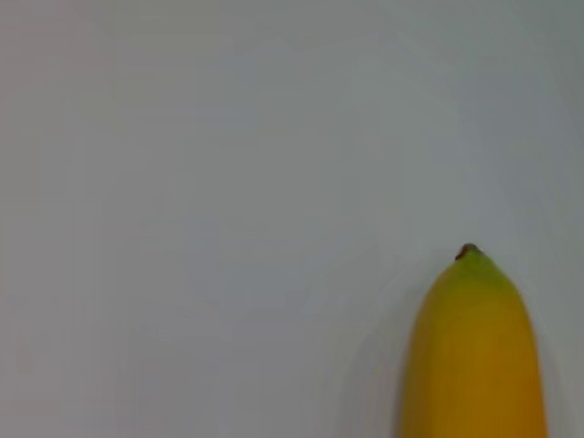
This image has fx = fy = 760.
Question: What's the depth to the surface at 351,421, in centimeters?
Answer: 21.9

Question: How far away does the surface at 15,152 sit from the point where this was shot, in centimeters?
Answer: 28.6

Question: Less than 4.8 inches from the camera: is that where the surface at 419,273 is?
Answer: nope

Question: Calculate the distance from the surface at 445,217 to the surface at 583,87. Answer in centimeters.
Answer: 10.5

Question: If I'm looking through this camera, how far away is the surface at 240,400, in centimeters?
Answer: 22.1

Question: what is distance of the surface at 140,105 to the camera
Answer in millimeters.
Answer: 307

